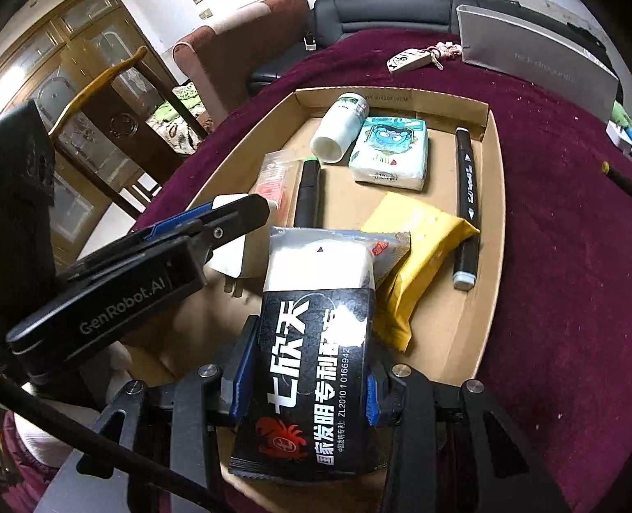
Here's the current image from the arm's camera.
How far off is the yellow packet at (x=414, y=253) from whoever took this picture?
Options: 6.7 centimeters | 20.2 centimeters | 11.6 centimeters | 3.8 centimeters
11.6 centimeters

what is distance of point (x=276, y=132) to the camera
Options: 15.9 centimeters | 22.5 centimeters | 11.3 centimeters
22.5 centimeters

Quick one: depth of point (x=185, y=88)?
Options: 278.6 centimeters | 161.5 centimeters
161.5 centimeters

